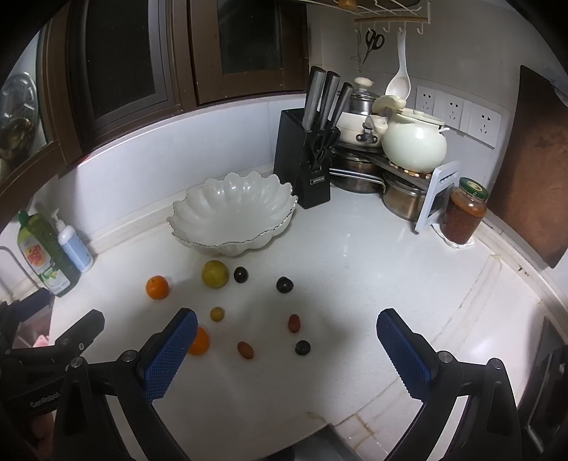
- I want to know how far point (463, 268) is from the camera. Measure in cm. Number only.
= 36.7
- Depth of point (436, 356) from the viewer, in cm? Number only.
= 6.3
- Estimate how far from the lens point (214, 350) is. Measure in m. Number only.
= 0.286
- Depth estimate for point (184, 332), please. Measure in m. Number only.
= 0.090
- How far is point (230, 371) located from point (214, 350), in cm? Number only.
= 4.1
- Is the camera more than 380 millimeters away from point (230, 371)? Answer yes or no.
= No.
